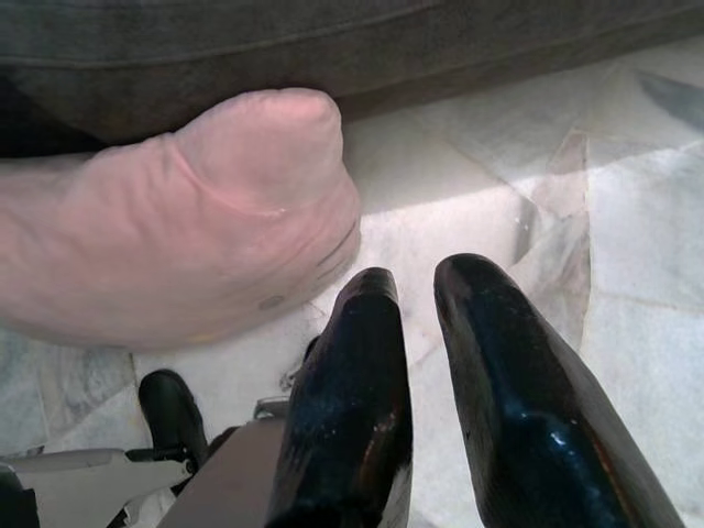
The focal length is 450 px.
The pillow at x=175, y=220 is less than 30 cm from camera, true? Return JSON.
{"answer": false}
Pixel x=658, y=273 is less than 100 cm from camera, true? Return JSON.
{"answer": true}
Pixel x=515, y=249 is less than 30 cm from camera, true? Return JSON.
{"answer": false}
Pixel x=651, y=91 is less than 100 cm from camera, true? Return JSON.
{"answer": true}
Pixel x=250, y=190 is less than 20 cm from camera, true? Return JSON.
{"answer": false}
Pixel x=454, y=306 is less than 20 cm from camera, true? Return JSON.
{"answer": true}
